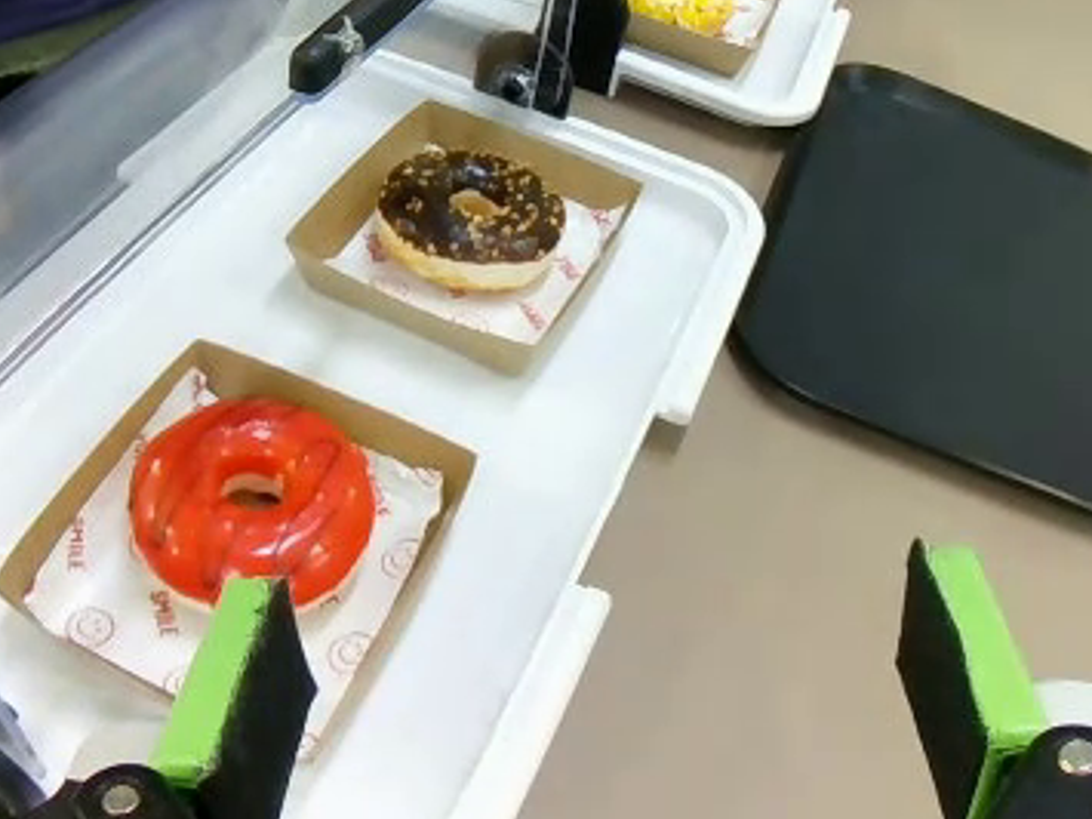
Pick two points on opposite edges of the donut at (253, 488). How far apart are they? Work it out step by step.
Actual size: about 9.3 cm
Edge pixels: (130, 499), (376, 507)
Apparent size = sqrt((376 - 130)^2 + (507 - 499)^2) = 246 px
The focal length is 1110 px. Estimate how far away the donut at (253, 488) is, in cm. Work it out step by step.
Distance = focal length * actual size / apparent size = 1110 * 9.3 / 246 = 42.0 cm
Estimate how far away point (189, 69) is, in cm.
33.5
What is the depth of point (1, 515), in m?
0.405
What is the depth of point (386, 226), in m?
0.534
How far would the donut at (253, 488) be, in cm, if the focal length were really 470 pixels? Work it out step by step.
Distance = focal length * actual size / apparent size = 470 * 9.3 / 246 = 17.8 cm
